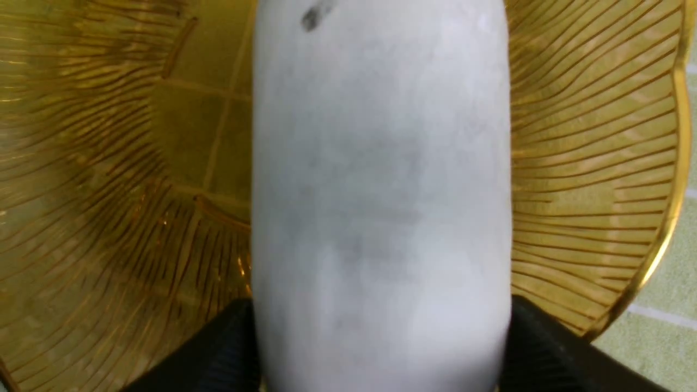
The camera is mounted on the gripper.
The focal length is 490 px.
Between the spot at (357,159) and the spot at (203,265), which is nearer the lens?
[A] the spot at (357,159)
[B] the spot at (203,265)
A
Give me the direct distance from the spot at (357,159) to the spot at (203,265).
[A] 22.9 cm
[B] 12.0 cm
B
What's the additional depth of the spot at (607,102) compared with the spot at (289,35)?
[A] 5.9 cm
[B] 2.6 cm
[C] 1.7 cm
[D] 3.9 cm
A
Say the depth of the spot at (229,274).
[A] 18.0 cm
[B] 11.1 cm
A
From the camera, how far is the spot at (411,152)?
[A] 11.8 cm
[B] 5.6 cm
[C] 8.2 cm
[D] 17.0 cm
C
